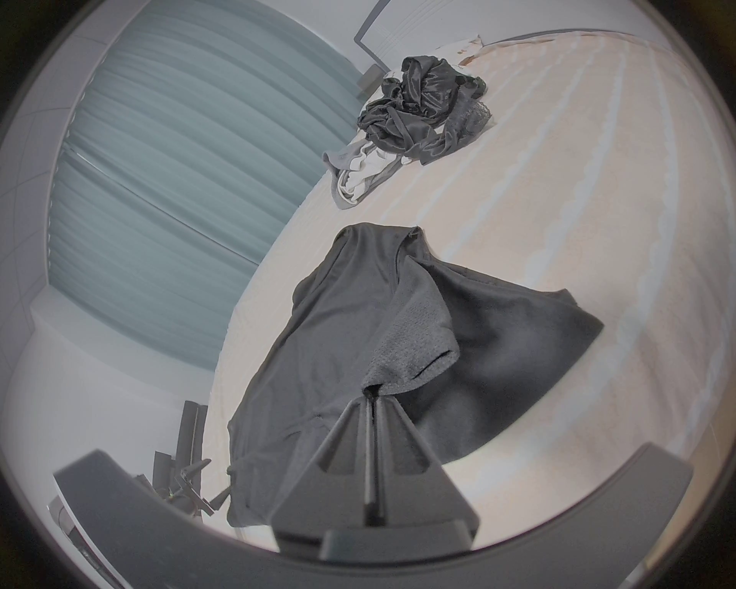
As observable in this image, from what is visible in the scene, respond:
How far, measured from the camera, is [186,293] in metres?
1.386

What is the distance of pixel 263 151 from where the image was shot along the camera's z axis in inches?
44.79

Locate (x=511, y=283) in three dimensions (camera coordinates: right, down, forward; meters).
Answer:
(0.105, -0.009, 0.126)

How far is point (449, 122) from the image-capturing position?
0.220 m

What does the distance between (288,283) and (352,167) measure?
33.5 cm

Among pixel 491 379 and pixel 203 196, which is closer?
pixel 491 379

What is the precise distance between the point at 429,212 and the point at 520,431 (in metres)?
0.233

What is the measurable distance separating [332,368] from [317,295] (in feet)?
0.431

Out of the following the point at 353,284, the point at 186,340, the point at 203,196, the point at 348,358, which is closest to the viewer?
the point at 348,358

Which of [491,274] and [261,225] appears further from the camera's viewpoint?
[261,225]

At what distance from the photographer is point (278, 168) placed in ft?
4.093

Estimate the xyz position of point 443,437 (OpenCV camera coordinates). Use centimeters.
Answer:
(5.0, 9.4, 11.0)

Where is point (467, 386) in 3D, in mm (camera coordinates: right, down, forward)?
(65, 60, 116)

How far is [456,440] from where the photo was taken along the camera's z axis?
0.104 metres

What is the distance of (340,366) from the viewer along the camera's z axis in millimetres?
214

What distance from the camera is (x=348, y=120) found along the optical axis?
4.089 ft

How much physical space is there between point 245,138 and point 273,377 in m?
1.607

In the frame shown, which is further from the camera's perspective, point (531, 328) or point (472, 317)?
point (472, 317)

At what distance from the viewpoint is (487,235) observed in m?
0.158

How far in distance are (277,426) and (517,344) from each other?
12.61 inches

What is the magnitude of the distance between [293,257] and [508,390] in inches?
24.85

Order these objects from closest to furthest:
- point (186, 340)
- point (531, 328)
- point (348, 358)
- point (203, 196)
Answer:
point (531, 328)
point (348, 358)
point (203, 196)
point (186, 340)

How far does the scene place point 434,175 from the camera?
25.5 cm
